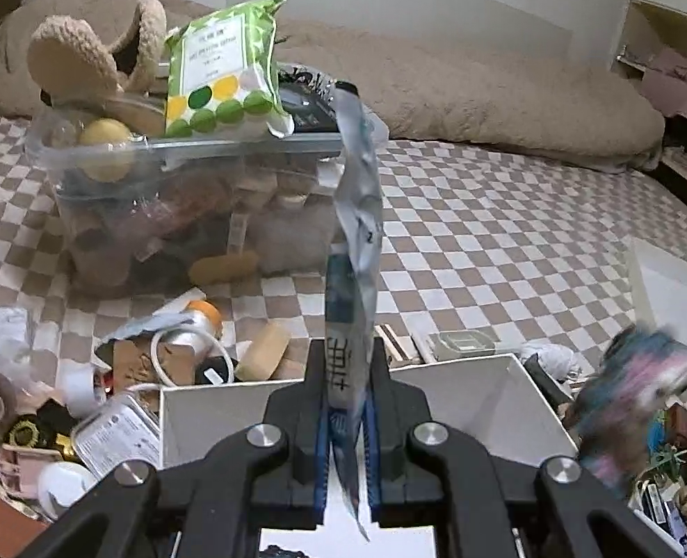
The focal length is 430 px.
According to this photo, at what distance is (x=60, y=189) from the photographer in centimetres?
34.1

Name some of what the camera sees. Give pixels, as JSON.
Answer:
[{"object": "overfull clear bin", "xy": [208, 198]}]

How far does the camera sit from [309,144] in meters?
0.40

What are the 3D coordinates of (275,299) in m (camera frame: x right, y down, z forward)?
(-0.079, 0.025, 0.496)

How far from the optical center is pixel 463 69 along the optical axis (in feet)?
3.07

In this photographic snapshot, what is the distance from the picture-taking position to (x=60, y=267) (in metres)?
0.44

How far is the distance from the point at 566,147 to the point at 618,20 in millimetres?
780

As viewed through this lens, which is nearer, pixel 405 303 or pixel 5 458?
pixel 5 458

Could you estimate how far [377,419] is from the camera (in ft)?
0.28

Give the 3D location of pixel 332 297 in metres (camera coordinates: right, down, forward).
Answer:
(-0.002, 0.004, 0.090)

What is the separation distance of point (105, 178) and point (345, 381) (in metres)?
0.35

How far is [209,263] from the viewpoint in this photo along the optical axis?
480mm

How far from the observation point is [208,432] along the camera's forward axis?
0.28 m

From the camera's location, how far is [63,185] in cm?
33.8

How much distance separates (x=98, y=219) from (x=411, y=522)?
41.4cm

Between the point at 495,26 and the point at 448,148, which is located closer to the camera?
the point at 448,148

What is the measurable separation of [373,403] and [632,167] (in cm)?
144.5
